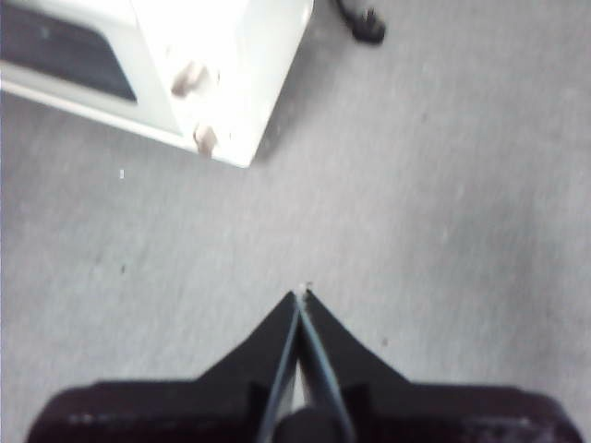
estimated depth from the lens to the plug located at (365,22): 49.1 cm.
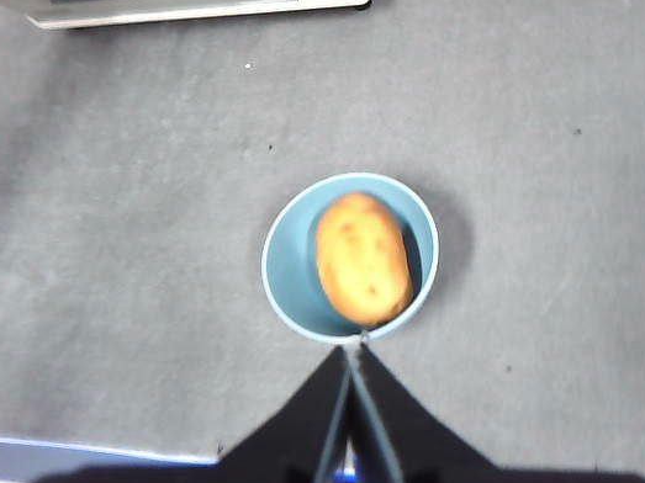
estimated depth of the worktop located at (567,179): 39.6 cm.
